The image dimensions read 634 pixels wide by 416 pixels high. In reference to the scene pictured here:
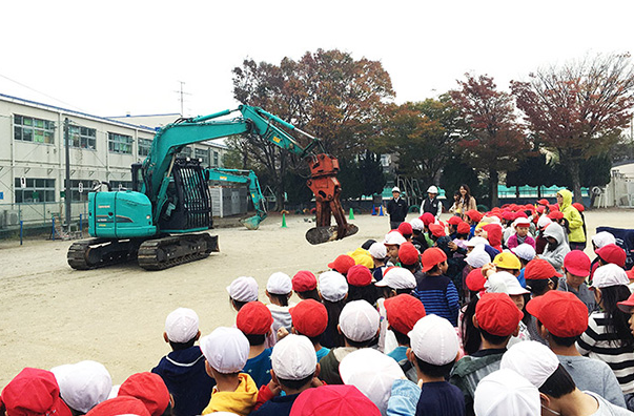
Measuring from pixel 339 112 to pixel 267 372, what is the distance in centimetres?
3110

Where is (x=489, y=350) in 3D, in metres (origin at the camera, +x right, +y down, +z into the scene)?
(1.02, 0.84, 2.62)

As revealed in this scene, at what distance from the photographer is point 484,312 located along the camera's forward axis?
8.73 feet

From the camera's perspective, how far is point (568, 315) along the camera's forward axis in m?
2.47

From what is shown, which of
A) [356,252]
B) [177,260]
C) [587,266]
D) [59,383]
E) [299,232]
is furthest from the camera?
[299,232]

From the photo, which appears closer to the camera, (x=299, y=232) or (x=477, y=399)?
(x=477, y=399)

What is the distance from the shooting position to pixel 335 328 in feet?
12.9

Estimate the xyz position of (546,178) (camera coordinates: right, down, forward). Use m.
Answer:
(17.94, -2.35, 34.94)

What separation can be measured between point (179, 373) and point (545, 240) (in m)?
5.50

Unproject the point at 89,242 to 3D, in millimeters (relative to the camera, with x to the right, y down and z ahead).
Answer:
(-6297, 947, 12257)

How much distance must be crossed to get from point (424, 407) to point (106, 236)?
11452 millimetres

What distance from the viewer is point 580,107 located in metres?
29.0

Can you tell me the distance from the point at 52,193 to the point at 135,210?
16159mm

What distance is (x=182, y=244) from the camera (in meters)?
12.8

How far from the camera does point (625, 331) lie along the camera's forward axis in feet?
9.37

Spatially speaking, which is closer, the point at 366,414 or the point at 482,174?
the point at 366,414

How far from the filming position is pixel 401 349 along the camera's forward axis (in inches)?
111

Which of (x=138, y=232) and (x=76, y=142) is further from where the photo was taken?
(x=76, y=142)

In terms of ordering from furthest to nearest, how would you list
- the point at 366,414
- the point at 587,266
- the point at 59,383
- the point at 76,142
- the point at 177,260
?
the point at 76,142 > the point at 177,260 > the point at 587,266 > the point at 59,383 > the point at 366,414

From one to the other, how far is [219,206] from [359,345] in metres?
31.9

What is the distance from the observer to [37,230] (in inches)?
874

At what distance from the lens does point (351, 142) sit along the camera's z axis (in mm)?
35381

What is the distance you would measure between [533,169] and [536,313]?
36.2m
